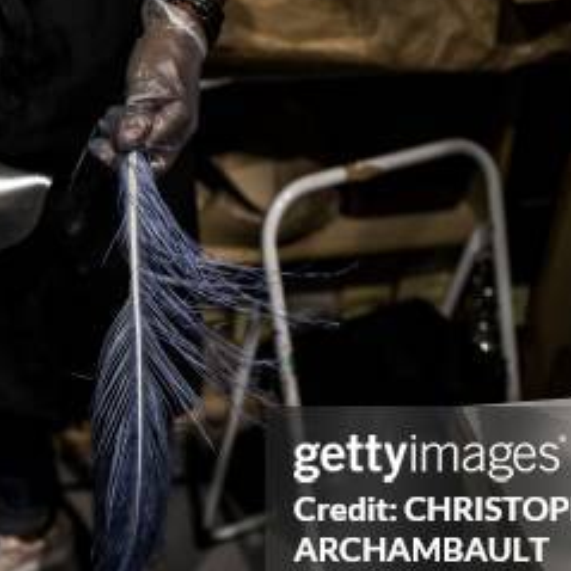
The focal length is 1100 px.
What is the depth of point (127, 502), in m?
0.848
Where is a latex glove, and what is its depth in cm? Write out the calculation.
Position in the image: (156, 89)
Endpoints: (113, 163), (182, 10)
Size in the image = √((182 - 113)² + (163 - 10)²) = 168 px
Real size ≈ 13.3 cm
Depth = focal length · real size / size in the image = 1100 · 13.3 / 168 = 87.1 cm
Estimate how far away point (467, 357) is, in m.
1.244
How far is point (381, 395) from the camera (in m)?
1.224
